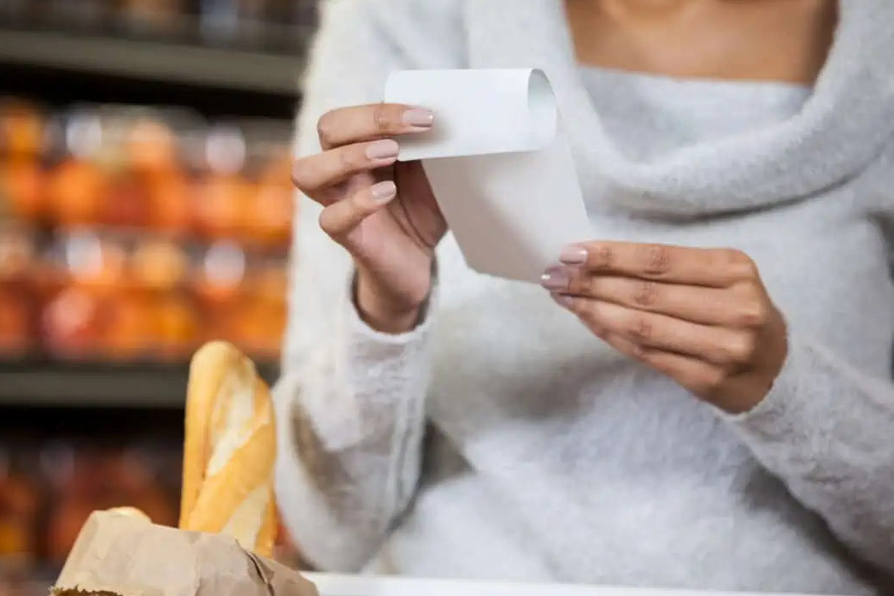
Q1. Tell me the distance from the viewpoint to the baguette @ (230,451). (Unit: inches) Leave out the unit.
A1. 45.3

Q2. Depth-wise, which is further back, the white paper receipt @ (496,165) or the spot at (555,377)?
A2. spot at (555,377)

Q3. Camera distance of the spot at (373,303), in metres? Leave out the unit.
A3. 1.253

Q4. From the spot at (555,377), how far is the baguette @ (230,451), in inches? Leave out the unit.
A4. 13.0

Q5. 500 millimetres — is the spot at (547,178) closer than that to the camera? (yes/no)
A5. no

